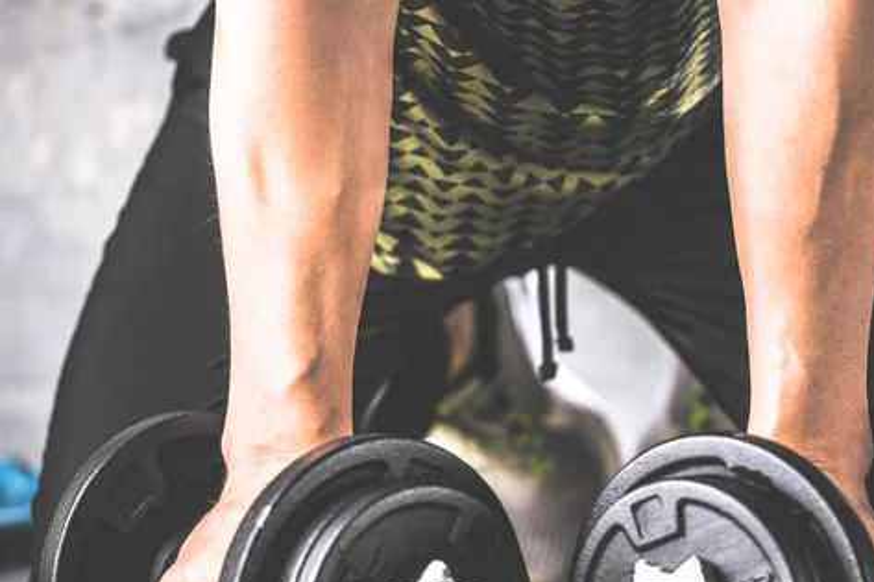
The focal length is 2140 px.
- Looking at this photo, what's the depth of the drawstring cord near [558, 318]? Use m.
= 1.41
